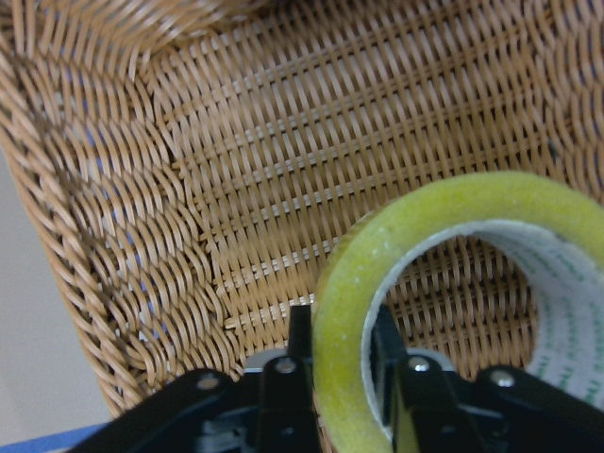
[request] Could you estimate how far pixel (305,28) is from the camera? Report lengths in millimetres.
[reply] The depth is 208 mm.
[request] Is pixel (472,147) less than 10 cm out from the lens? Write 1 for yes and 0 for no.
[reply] 0
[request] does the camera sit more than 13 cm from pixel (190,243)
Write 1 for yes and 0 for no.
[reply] 1
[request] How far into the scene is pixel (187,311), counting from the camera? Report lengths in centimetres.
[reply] It's 21.2 cm away.
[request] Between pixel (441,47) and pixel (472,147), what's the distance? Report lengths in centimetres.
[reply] Around 4.9 cm.
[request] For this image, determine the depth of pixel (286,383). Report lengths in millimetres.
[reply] Maybe 102 mm.
